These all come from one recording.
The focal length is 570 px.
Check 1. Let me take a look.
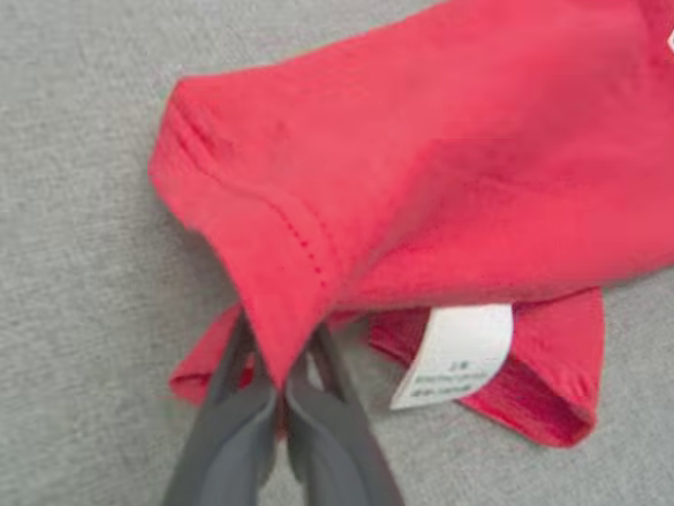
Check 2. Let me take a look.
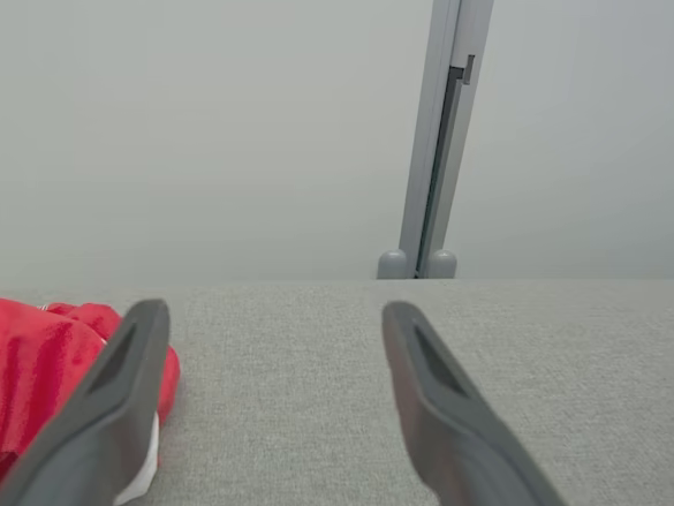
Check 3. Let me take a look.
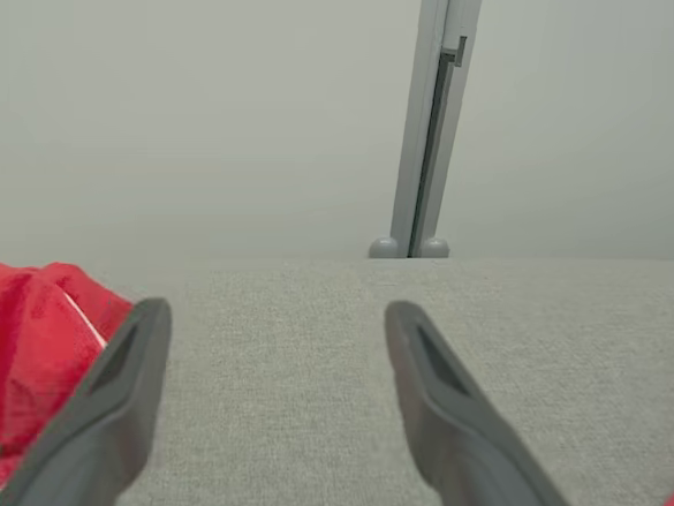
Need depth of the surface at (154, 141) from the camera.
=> Estimated at 700 millimetres.
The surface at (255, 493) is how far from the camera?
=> 246 millimetres.
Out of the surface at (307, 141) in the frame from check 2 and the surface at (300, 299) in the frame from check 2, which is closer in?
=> Pretty sure it's the surface at (300, 299) in the frame from check 2.
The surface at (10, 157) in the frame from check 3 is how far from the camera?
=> 687 millimetres.
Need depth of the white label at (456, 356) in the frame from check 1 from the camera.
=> Somewhere near 146 millimetres.
